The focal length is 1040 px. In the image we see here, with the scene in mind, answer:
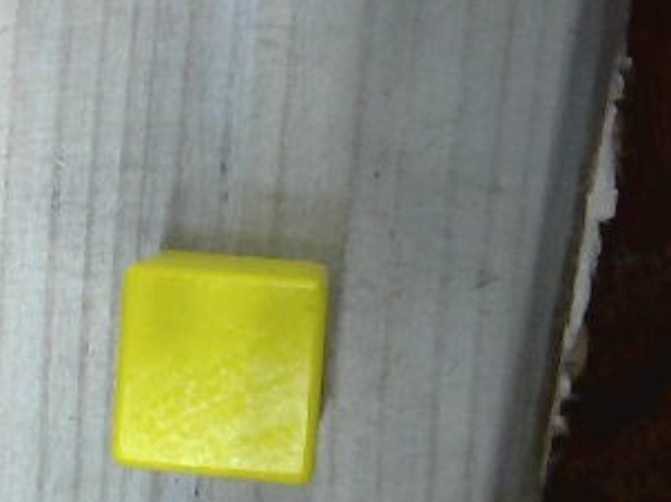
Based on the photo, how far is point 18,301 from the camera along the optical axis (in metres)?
0.290

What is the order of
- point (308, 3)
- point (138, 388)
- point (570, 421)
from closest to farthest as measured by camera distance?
point (570, 421) → point (138, 388) → point (308, 3)

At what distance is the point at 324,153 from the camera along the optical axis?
0.289 meters

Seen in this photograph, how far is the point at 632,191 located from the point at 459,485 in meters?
0.127

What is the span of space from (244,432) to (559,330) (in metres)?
0.085

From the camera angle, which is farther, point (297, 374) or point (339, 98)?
point (339, 98)

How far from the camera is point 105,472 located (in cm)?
29.7

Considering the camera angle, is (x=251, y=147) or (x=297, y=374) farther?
(x=251, y=147)

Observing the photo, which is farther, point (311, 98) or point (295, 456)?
point (311, 98)

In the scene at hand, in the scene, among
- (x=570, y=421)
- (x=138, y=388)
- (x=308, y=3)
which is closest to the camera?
(x=570, y=421)

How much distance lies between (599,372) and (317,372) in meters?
0.076

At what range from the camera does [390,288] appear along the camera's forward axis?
294mm

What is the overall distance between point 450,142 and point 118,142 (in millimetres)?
92

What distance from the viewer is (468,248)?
0.294 meters

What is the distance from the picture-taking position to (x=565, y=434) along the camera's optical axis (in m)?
0.207

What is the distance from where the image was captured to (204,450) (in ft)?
0.844

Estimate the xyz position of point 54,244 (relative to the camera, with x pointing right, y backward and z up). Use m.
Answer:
(-0.080, -0.289, 0.002)

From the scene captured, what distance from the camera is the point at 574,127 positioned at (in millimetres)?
288

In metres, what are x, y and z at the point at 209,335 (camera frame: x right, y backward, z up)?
(-0.031, -0.255, -0.021)

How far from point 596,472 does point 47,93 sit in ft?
0.572

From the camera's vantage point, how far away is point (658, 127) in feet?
0.663

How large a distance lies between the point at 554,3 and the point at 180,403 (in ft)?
0.481

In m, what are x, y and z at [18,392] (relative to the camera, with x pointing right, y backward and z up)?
(-0.091, -0.293, -0.041)
